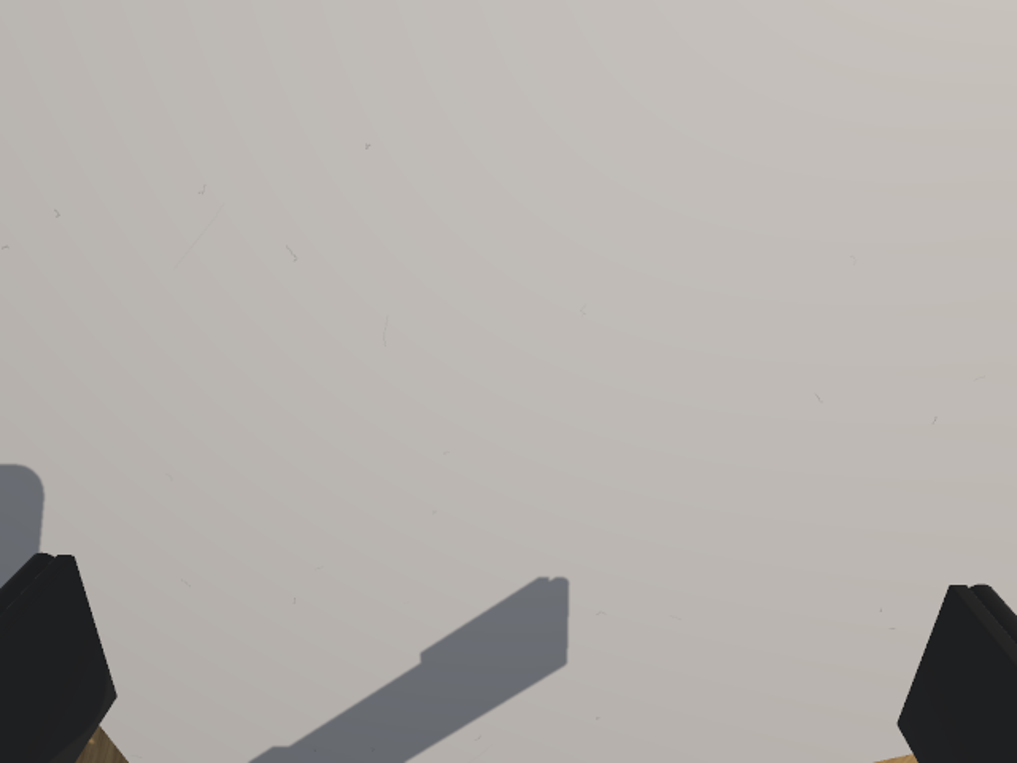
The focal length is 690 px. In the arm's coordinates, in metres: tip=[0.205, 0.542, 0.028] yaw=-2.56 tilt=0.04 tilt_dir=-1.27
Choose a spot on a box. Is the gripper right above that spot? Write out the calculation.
Box: pixel (510, 366)
Going straight down, the gripper lands at: (509, 465)
Error right in the image ≈ 0.000 m
Error up in the image ≈ 0.019 m
Image right, in the arm's axes = (cos(yaw), sin(yaw)) = (cos(-2.56), sin(-2.56)) = (-0.836, -0.549)
Image up, in the arm's axes = (-sin(yaw), cos(yaw)) = (0.549, -0.836)
Move = error right * image right + error up * image up = 0.000 * (-0.836, -0.549) + 0.019 * (0.549, -0.836) = (0.010, -0.016) m
Goal = tip + move = (0.205, 0.542) + (0.010, -0.016) = (0.215, 0.526) m
Distance to move = sqrt(0.010^2 + (-0.016)^2) = 0.019 m
Lined up (within 0.02 m)? 0.019 < 0.02, so yes
